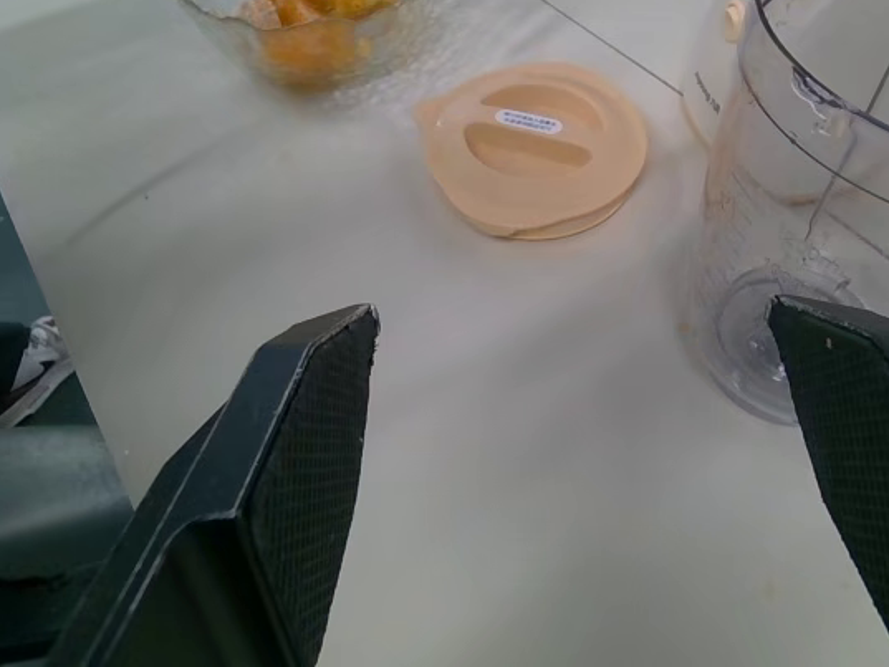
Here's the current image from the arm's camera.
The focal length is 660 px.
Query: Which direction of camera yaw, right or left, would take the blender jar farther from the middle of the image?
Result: left
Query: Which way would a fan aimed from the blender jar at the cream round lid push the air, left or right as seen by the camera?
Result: left
